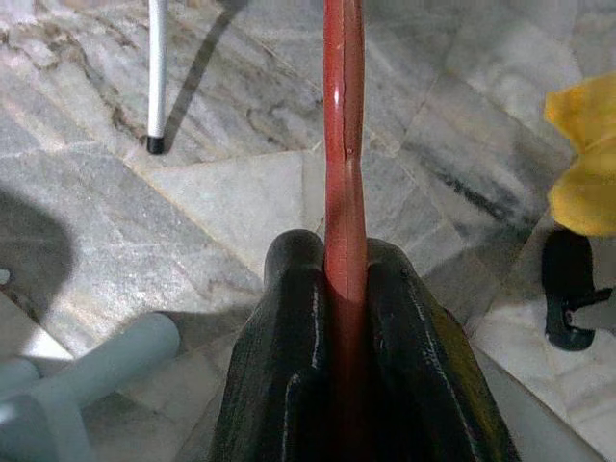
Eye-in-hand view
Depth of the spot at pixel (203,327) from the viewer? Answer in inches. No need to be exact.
It's about 25 inches away.
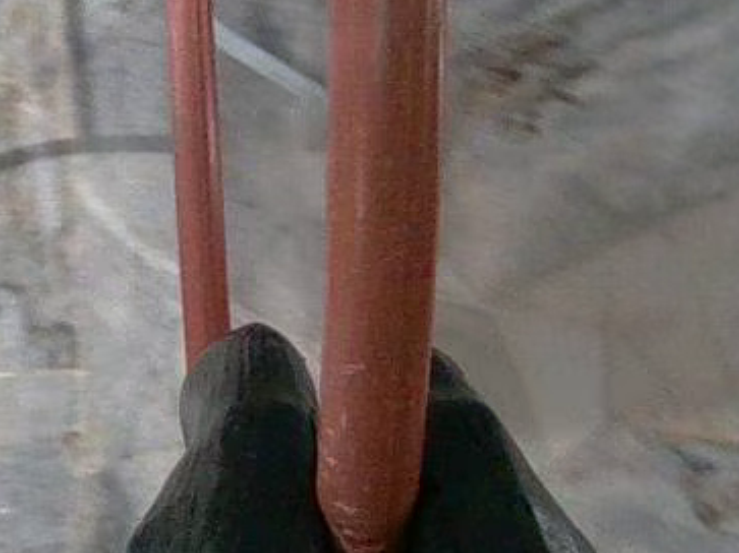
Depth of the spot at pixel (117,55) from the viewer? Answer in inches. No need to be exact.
It's about 38 inches away.
